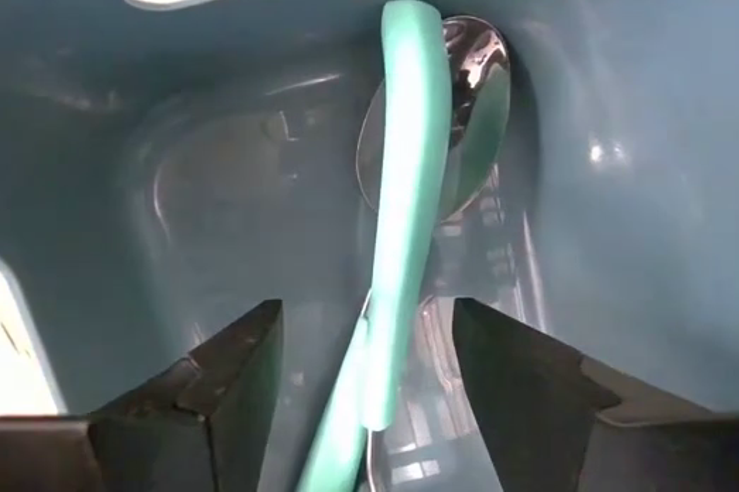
[request] If the end effector should aim straight at the teal-handled spoon @ 406,225, what in-plane move is needed?
[reply] 0.3in right; 0.9in up
[request] What's the distance from my viewpoint to the teal-handled spoon @ 406,225?
[reply] Around 4.1in
